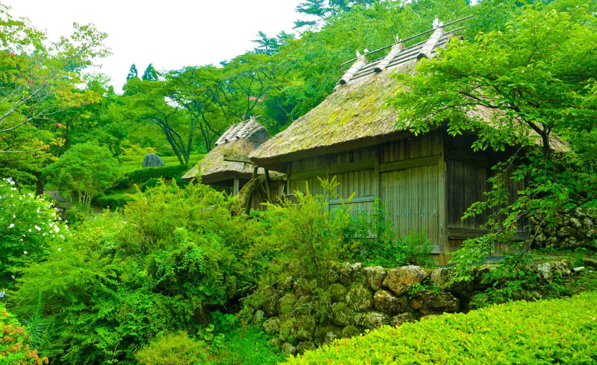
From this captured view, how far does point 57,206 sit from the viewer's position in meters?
23.6

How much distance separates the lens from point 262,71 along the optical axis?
25891 mm

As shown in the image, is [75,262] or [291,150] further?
[291,150]

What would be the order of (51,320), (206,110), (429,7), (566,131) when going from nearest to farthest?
1. (566,131)
2. (51,320)
3. (429,7)
4. (206,110)

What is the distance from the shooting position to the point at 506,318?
3510mm

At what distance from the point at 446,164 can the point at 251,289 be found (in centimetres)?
449

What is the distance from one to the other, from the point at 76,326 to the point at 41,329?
0.49 m

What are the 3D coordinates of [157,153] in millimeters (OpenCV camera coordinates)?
(-13632, -2862, 38406)

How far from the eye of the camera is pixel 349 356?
2852 mm

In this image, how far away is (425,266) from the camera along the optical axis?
6.31 meters

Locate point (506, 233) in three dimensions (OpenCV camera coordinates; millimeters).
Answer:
(2650, 651, 5039)

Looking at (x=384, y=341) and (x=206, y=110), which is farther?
(x=206, y=110)

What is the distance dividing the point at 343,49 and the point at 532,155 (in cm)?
1196

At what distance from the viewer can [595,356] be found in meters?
2.80

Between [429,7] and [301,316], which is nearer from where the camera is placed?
[301,316]

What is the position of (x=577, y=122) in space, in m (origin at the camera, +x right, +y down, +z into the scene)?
(3.16, -0.68, 4.49)

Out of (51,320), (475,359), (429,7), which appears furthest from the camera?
(429,7)

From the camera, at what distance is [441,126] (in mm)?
7324

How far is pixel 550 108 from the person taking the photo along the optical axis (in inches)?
181

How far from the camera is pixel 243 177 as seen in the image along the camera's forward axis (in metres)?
15.7

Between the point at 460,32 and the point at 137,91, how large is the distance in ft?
68.6

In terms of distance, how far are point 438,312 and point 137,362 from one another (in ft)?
14.6

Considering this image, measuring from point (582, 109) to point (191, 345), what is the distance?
600 centimetres
